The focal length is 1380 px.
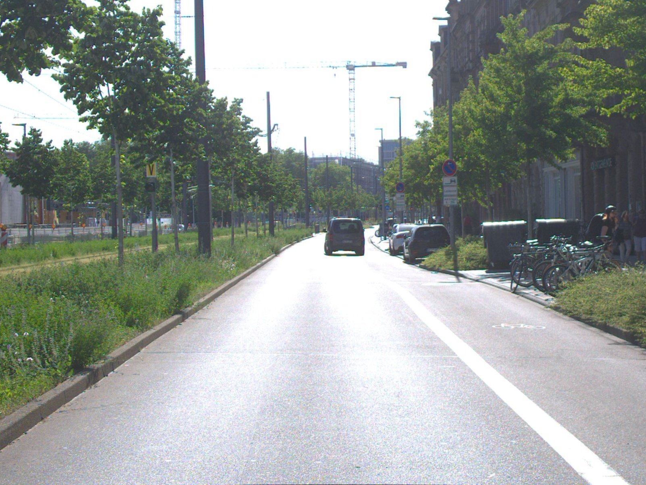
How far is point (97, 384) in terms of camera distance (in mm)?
12604

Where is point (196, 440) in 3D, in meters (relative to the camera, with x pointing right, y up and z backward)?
(-0.89, -1.39, -9.79)

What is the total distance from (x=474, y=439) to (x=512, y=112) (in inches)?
1320

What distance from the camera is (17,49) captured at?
44.2 feet

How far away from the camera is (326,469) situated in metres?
8.73

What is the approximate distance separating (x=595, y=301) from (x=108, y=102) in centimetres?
902

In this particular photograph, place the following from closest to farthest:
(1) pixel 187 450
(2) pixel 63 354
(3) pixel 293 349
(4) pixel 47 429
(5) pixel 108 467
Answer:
(5) pixel 108 467 → (1) pixel 187 450 → (4) pixel 47 429 → (2) pixel 63 354 → (3) pixel 293 349

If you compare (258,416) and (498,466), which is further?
(258,416)

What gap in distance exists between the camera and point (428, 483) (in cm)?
831

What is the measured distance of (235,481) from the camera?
8374 mm

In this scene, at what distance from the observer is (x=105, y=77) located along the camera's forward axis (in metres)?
23.4

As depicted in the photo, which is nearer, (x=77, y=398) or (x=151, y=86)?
(x=77, y=398)

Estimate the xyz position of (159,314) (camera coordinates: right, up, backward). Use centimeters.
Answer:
(-221, -96, -1871)

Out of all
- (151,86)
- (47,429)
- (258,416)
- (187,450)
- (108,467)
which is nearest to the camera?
(108,467)

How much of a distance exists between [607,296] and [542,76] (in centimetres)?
2168

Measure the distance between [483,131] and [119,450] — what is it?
145 feet

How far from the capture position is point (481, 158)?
52.6 meters

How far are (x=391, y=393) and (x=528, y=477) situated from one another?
4.01 metres

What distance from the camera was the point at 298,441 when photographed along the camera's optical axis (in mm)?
10015

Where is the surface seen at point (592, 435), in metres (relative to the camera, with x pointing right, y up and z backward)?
(2.02, -1.43, -10.32)

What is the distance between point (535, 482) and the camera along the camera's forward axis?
27.5ft

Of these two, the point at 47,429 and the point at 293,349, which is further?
the point at 293,349

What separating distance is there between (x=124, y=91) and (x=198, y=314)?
4261 mm
